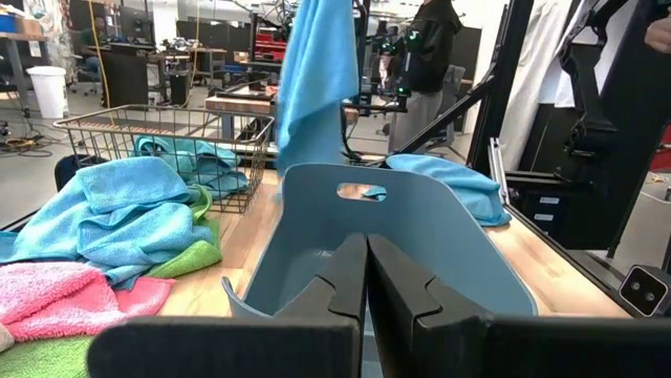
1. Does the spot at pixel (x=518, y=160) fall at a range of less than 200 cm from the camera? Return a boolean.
false
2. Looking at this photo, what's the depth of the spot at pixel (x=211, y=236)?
43.6 cm or so.
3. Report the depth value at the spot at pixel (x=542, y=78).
I'd estimate 319.5 cm.
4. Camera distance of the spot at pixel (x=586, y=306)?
I'd estimate 39.9 cm.
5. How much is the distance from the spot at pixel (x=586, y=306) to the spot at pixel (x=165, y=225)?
It comes to 51.8 cm.
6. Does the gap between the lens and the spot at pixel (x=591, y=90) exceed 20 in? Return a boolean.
true
